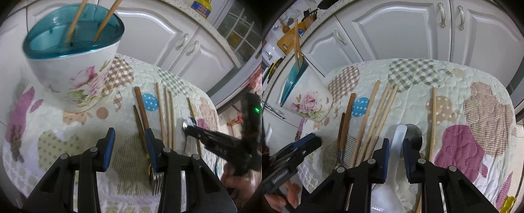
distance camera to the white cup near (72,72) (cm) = 6.9
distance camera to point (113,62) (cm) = 22.5
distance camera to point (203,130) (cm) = 14.9
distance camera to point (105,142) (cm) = 8.9
